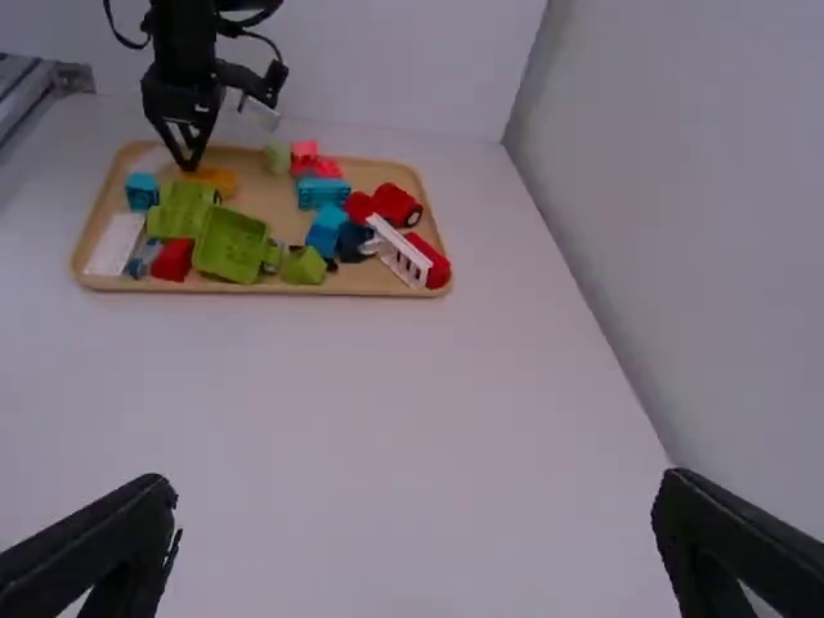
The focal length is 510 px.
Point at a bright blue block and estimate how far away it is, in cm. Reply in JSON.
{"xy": [142, 186], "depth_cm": 53.3}
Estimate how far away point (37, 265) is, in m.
0.47
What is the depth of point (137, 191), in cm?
53.4
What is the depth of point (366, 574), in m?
0.34
